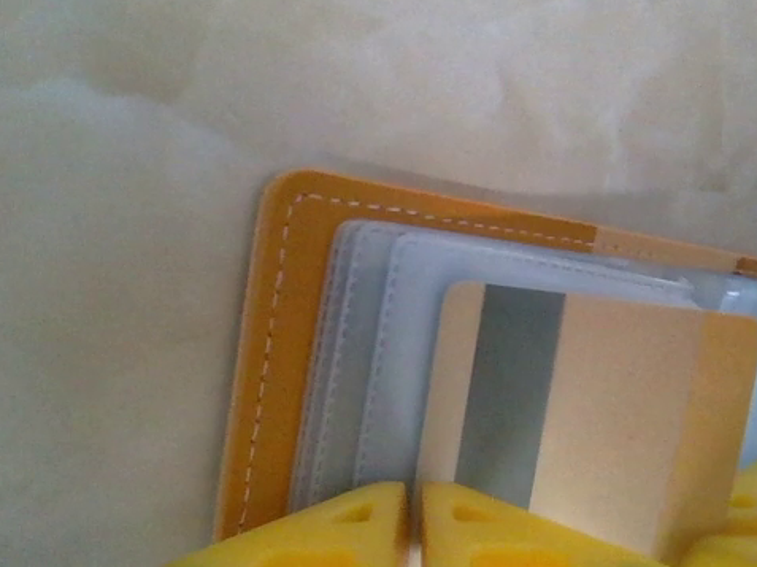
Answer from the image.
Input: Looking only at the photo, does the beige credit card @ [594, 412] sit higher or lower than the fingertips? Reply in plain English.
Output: In the photo, the beige credit card @ [594, 412] appears higher than the fingertips.
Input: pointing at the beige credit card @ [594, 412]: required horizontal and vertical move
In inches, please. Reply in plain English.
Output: 1.1 inches right and 0.6 inches up to line up with the beige credit card @ [594, 412].
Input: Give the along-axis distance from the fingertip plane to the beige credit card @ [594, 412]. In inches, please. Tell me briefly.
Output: 0.2 inches or so.
